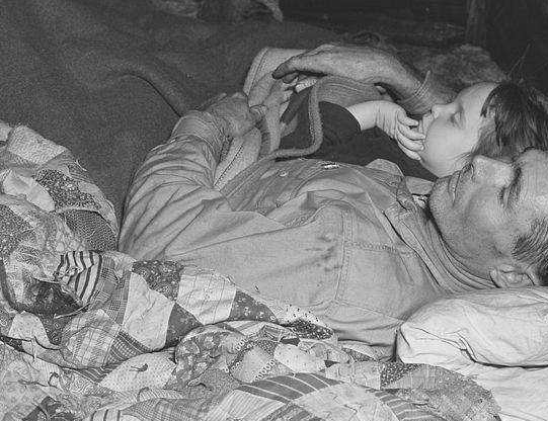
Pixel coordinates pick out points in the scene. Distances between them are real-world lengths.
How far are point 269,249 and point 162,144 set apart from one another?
30 cm

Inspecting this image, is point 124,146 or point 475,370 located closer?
point 475,370

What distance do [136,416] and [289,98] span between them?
0.61 meters

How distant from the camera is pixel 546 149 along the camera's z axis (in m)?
1.13

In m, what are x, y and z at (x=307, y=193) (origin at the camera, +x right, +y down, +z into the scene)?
(0.05, -0.02, 1.21)

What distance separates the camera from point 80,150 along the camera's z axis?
1.33 meters

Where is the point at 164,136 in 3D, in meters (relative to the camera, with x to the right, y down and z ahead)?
(-0.17, -0.12, 1.38)

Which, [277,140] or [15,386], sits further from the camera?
[277,140]

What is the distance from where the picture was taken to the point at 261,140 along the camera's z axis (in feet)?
4.48

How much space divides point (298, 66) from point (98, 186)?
0.37 m

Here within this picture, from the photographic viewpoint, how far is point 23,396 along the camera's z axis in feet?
3.48

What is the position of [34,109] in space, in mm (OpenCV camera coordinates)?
(-361, -152, 1357)

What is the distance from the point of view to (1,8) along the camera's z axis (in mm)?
1382

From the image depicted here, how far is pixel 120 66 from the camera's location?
1.40 metres

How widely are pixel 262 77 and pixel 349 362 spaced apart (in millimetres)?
562

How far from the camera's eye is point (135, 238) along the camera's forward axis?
1.18m

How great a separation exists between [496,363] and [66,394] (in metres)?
0.52

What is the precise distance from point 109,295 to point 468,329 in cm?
43

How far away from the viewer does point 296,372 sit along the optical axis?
1036mm

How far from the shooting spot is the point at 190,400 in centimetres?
104

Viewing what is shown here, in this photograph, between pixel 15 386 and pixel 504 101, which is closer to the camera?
pixel 15 386
